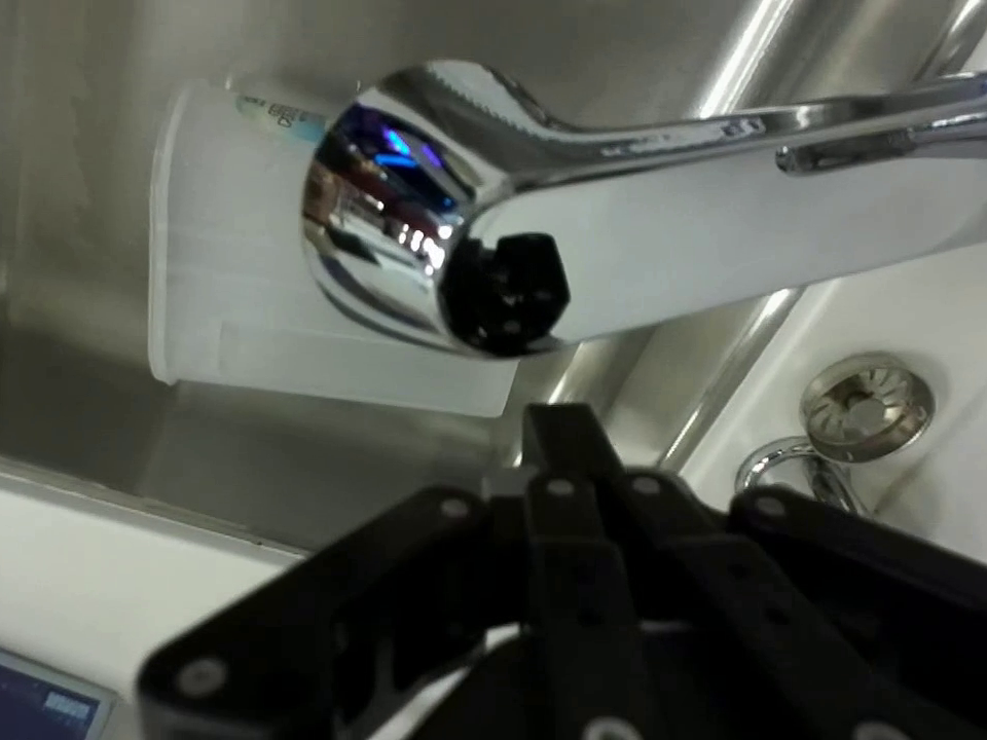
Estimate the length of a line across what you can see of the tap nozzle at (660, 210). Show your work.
Actual span ≈ 14.5 cm
Edges: (303, 207), (970, 214)
Span in pixels = sqrt((970 - 303)^2 + (214 - 207)^2) = 667 px
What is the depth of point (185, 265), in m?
0.380
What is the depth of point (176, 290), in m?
0.386
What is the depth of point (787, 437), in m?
0.373
